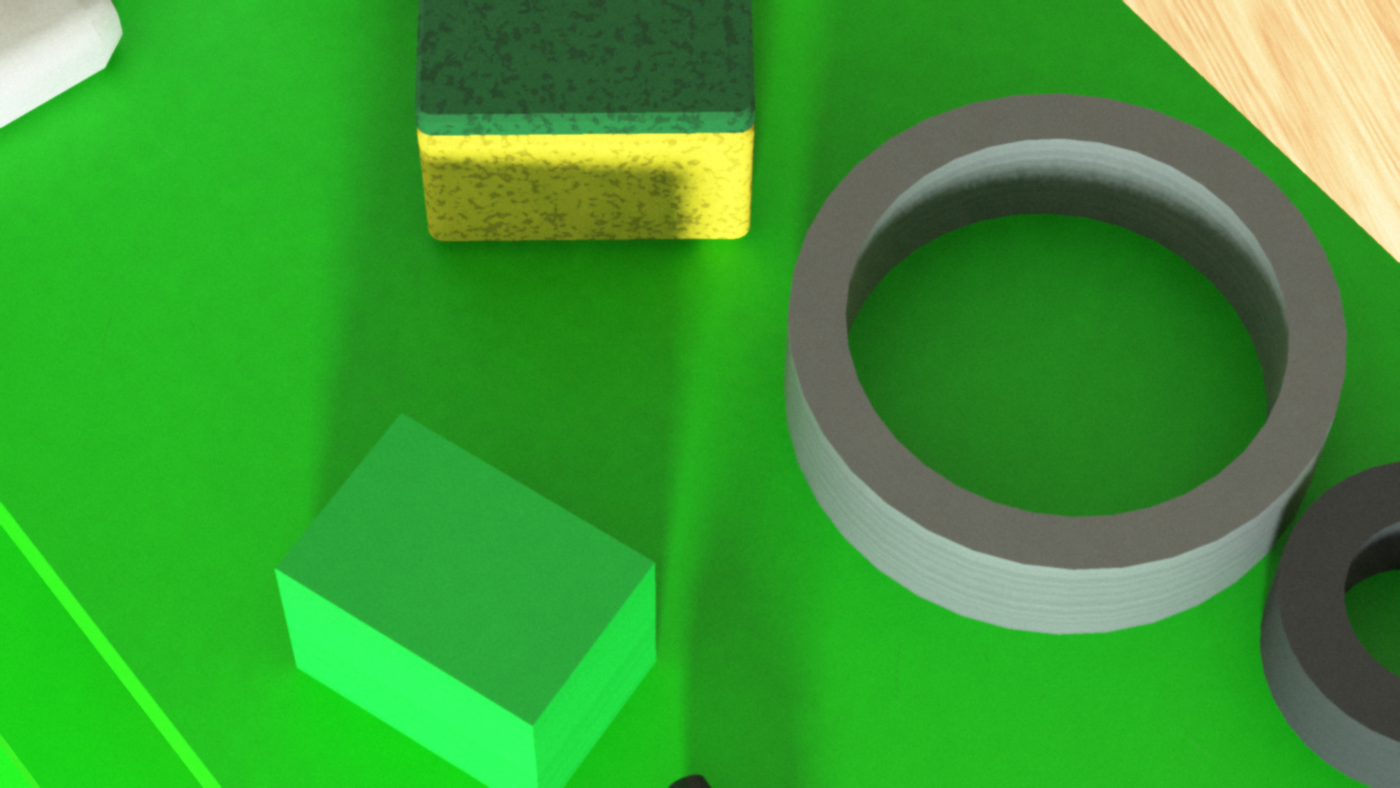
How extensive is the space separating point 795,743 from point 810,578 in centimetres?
3.1

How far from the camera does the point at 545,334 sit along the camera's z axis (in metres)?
0.589

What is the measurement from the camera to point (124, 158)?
0.608 metres

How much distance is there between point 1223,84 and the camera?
4.821ft

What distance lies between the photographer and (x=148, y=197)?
60.3cm

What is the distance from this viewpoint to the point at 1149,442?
0.579 metres

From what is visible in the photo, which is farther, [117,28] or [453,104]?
[117,28]

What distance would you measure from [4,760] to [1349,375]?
0.574 m

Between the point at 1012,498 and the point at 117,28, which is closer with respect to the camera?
the point at 1012,498

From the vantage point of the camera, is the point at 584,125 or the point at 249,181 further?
the point at 249,181

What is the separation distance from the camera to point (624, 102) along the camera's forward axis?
0.566 m

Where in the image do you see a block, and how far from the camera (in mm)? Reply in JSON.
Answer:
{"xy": [469, 611], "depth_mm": 521}

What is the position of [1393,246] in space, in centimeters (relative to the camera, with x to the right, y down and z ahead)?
(30.1, -6.4, 142.7)

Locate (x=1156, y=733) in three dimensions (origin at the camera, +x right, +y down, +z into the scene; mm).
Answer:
(77, 57, 551)

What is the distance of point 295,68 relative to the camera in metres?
0.618

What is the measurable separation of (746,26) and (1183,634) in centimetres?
13.0

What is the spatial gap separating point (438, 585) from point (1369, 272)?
187 millimetres

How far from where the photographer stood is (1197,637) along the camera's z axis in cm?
56.0
